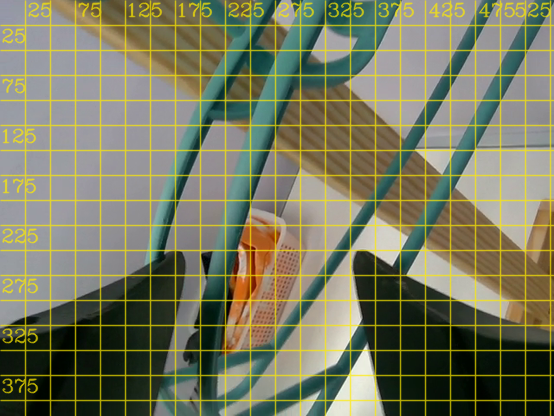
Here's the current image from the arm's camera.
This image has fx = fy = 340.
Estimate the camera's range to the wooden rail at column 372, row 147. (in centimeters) 18.6cm
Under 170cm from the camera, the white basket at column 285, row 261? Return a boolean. True
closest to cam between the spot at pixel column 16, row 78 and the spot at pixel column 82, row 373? The spot at pixel column 82, row 373
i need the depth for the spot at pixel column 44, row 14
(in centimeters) 64.1cm
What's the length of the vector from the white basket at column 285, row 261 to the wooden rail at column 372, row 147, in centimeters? 56.6cm
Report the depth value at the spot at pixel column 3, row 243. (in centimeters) 65.8cm
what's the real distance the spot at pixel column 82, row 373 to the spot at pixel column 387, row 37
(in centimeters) 48.7cm
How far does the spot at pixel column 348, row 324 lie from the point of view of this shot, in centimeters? 62.3cm
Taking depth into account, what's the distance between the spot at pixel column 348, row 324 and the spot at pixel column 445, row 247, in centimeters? 42.2cm
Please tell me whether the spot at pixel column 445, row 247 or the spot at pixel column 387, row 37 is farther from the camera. The spot at pixel column 387, row 37
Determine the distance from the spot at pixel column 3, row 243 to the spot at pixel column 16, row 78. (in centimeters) 31.7cm
